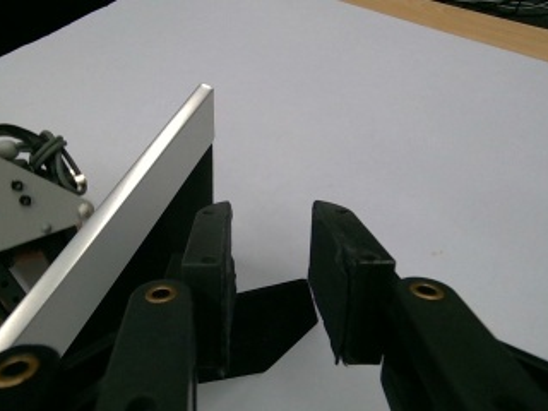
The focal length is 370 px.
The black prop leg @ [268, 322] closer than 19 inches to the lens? Yes.
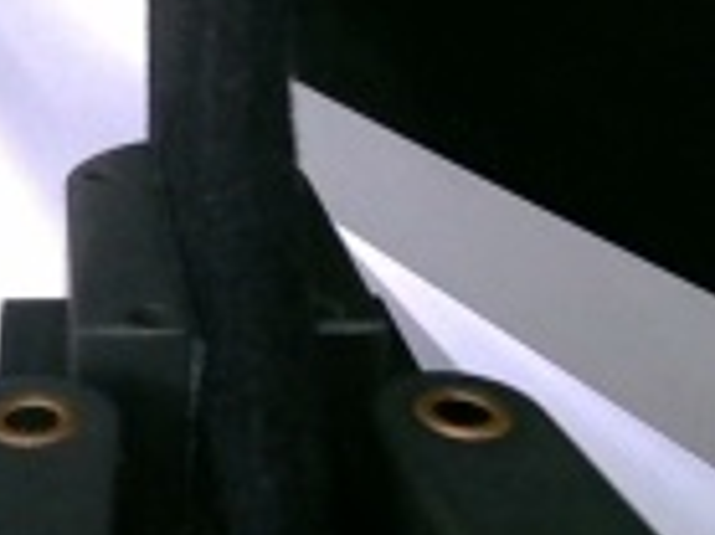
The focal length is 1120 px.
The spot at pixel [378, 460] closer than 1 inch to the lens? No.
